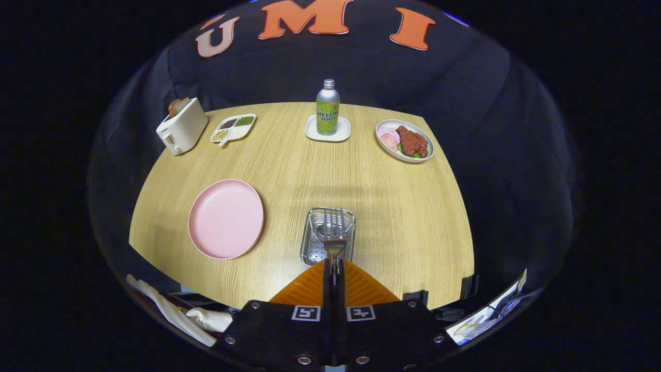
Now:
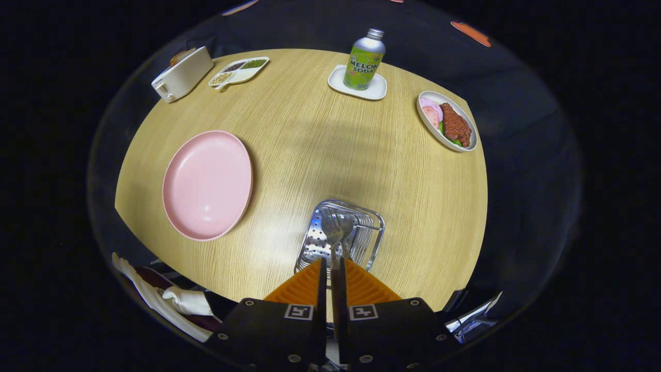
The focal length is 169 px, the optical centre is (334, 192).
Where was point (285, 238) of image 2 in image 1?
[292, 252]
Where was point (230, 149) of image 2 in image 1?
[242, 191]
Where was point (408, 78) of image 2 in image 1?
[367, 112]
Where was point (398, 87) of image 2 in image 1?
[360, 123]
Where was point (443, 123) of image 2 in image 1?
[400, 144]
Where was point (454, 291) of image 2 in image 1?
[463, 278]
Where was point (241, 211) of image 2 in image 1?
[257, 235]
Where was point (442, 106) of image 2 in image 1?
[398, 130]
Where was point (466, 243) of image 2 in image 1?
[452, 233]
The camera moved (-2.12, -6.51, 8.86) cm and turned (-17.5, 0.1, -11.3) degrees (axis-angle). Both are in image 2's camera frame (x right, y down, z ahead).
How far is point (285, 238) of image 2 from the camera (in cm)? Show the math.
Same point in image 1: (292, 252)
Lens distortion: too large to triangulate
Depth by eye ≈ 24.6 cm
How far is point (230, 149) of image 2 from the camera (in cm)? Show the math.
Same point in image 1: (242, 191)
Lens distortion: too large to triangulate
Depth by eye ≈ 24.7 cm
